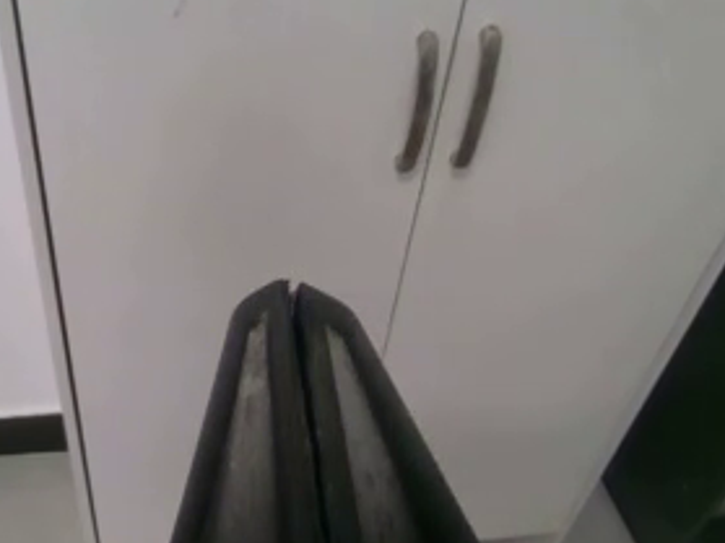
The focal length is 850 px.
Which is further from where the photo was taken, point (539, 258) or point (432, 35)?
point (539, 258)

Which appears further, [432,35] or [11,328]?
[11,328]

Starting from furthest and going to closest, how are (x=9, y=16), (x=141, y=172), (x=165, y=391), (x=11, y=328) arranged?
(x=11, y=328), (x=165, y=391), (x=141, y=172), (x=9, y=16)

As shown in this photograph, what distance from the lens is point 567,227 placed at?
652 mm

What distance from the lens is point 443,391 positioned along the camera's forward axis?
746 millimetres

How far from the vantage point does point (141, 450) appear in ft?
2.268

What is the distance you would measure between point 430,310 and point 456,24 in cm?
23.1

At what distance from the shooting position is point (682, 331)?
0.765 m

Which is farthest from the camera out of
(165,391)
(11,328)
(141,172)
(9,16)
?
(11,328)

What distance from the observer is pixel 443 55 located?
1.722 feet

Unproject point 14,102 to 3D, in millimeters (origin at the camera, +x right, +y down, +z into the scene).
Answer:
(-190, -93, 450)

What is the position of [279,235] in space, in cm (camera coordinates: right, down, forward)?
(-5.8, -2.4, 58.0)

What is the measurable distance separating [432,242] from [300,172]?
0.404 feet

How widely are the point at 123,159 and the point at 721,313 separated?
2.320 feet

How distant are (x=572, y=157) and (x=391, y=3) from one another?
183 mm

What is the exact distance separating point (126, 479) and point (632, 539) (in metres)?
0.719

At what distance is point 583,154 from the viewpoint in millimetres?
609

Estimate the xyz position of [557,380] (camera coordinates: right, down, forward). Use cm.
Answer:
(16.6, 9.7, 77.9)

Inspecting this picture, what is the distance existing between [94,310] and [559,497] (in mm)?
563

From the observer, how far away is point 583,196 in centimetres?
63.3

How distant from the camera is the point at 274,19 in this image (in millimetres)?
475

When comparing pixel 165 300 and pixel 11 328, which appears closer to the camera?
pixel 165 300

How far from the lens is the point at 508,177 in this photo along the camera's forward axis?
60.3 cm
